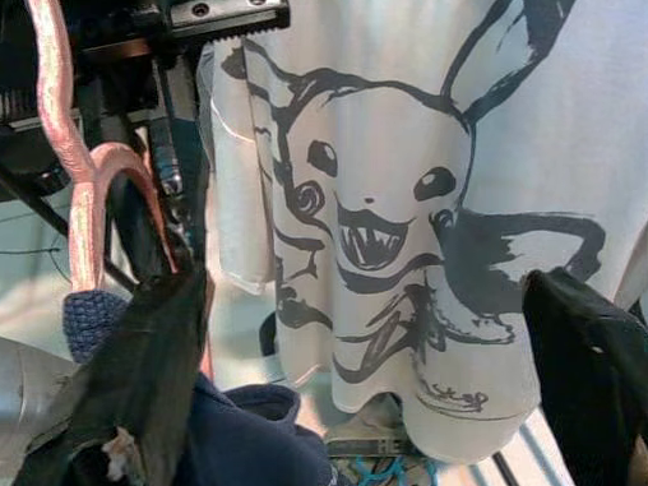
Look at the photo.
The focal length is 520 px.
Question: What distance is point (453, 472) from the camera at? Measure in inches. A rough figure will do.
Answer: 33 inches

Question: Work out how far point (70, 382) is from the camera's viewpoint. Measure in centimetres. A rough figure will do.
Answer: 7 centimetres

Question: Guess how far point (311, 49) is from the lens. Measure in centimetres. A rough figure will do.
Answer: 34 centimetres

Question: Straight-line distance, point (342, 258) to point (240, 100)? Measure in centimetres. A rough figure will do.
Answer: 17 centimetres

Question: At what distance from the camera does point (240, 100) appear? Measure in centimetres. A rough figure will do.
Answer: 41 centimetres

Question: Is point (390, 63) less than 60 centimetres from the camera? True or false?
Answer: true

